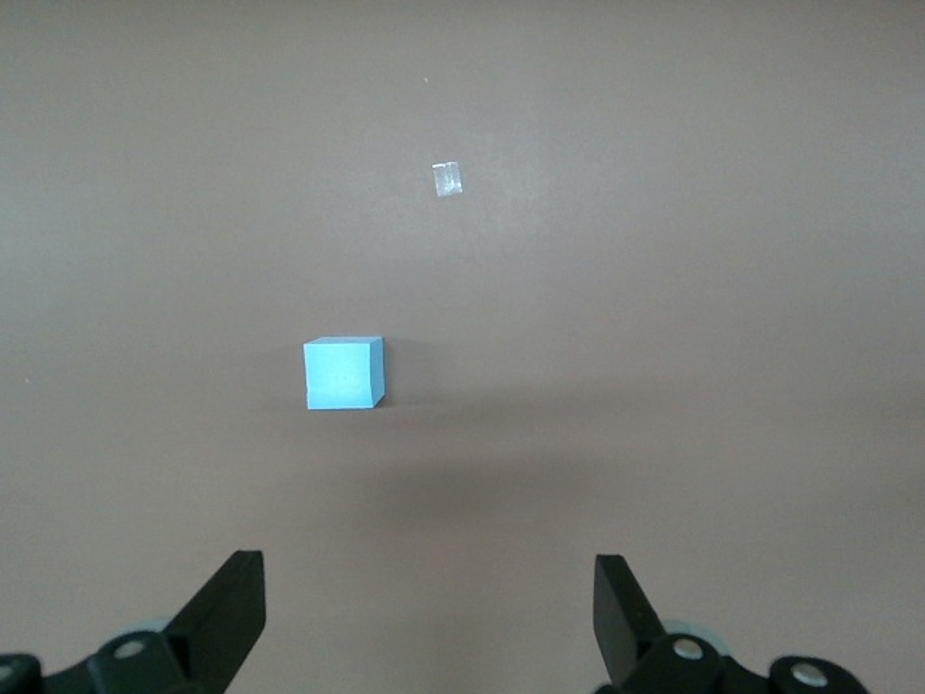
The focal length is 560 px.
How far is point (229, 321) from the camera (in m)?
0.559
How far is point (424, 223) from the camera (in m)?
0.538
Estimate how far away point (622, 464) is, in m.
0.573
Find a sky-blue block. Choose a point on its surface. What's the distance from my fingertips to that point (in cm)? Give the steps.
Where the fingertips would meet: at (431, 565), depth ≈ 16.4 cm
Sky-blue block: at (344, 367), depth ≈ 50.1 cm
Ahead = object depth - fingertip depth = 50.1 - 16.4 = 33.7 cm
Right of the fingertips ≈ -9.9 cm
Down from the fingertips ≈ -4.9 cm
Distance = sqrt(ahead^2 + right^2 + down^2) = sqrt(33.7^2 + (-9.9)^2 + (-4.9)^2) = 35.5 cm
